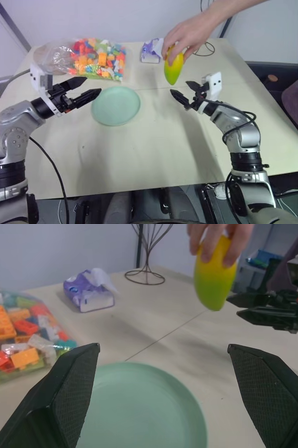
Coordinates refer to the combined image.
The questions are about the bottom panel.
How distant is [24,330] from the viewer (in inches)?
10.64

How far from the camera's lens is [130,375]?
302 mm

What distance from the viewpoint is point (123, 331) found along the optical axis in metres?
0.419

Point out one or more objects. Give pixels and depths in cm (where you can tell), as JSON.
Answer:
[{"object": "plate", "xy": [141, 413], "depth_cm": 26.5}, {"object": "fruit", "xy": [214, 273]}, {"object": "black wire stand", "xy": [148, 247]}]

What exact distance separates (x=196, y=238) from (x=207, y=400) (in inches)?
9.57

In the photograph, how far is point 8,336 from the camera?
25.4 cm

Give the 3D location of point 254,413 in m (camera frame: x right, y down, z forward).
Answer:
(0.044, 0.032, 0.078)

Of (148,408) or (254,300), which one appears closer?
(148,408)

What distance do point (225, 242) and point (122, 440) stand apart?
278 mm

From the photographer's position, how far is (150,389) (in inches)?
11.51

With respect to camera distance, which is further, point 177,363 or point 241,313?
point 177,363

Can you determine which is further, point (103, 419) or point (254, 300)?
point (254, 300)

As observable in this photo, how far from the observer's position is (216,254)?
0.248 m

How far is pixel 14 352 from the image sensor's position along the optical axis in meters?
0.250

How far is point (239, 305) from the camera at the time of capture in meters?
0.351

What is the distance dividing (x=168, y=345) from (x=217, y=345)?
0.385 feet

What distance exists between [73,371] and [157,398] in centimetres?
23.2

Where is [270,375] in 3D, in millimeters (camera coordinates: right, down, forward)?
(45, 15, 70)
